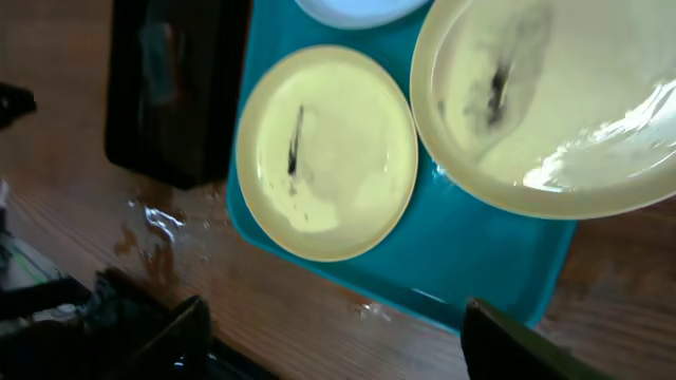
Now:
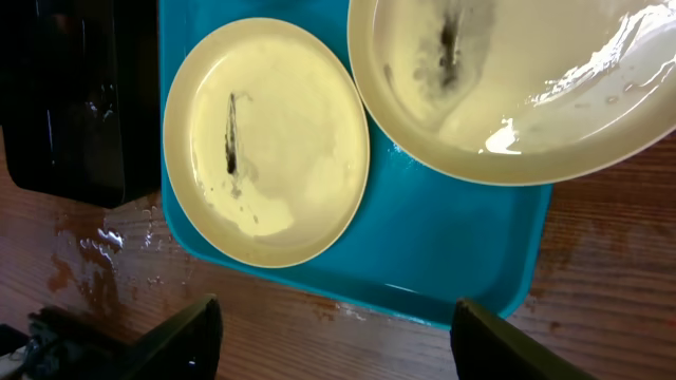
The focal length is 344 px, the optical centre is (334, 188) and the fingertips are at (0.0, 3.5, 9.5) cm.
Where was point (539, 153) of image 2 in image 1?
[569, 192]
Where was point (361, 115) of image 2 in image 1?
[413, 139]
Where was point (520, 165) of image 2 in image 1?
[550, 200]
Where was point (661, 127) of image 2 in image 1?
out of view
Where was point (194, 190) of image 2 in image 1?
[256, 184]
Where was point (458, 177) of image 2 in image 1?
[491, 204]
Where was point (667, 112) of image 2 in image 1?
out of view
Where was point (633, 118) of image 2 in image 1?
[656, 173]
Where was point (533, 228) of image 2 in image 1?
[555, 259]
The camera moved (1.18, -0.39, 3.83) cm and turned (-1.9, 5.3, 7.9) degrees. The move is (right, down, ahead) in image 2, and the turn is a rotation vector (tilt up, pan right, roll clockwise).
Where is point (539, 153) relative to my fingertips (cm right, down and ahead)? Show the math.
In image 1: (569, 192)
Lens distortion: small
With the camera's turn undone = (569, 192) rotated by (1.9, -5.3, -7.9) degrees = (523, 152)
Disparity in x = 523 - 539 = -16 px
Pixels from centre = 523 - 334 = 189 px
Depth = (focal length * move right - pixels from centre * move ahead) / disparity = (344 * 1.18 - 189 * 3.83) / (-16) = (405.92 - 723.87) / (-16) = -317.95 / (-16) = 19.9 cm
Right of the camera = (x - centre x) * depth / focal length = (539 - 334) * 19.9 / 344 = 11.9 cm
Down from the camera = (y - centre y) * depth / focal length = (153 - 188) * 19.9 / 344 = -2.0 cm
From the fingertips = (right, down, depth) - fingertips = (11.9, -2.0, 19.9) - (0.0, 3.5, 9.5) = (11.9, -5.5, 10.4) cm
Is that point where the fingertips would close? no
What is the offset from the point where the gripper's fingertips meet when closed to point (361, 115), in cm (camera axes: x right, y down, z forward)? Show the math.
In image 1: (413, 139)
Lens distortion: small
With the camera's turn undone = (413, 139) rotated by (1.9, -5.3, -7.9) degrees = (372, 120)
Disparity in x = 372 - 361 = 11 px
Pixels from centre = 372 - 334 = 38 px
Depth = (focal length * move right - pixels from centre * move ahead) / disparity = (344 * 1.18 - 38 * 3.83) / 11 = (405.92 - 145.54) / 11 = 260.38 / 11 = 23.7 cm
Right of the camera = (x - centre x) * depth / focal length = (361 - 334) * 23.7 / 344 = 1.9 cm
Down from the camera = (y - centre y) * depth / focal length = (115 - 188) * 23.7 / 344 = -5.0 cm
From the fingertips = (right, down, depth) - fingertips = (1.9, -5.0, 23.7) - (0.0, 3.5, 9.5) = (1.9, -8.5, 14.2) cm
Is that point where the fingertips would close? no
